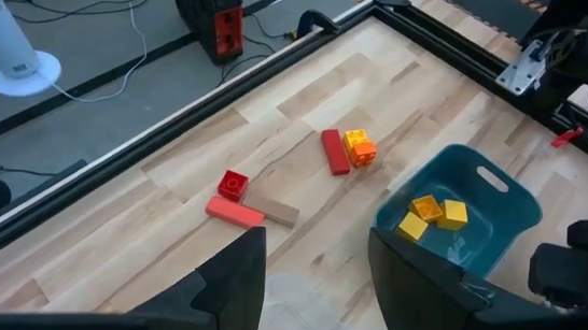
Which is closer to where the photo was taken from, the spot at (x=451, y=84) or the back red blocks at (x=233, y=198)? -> The back red blocks at (x=233, y=198)
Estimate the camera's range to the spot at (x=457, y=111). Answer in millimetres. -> 630 millimetres
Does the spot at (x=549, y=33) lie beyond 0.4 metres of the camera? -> Yes
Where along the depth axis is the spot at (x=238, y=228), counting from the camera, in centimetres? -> 46.1 centimetres
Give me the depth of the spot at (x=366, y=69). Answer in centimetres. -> 66.2 centimetres
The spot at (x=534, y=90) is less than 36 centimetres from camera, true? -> No
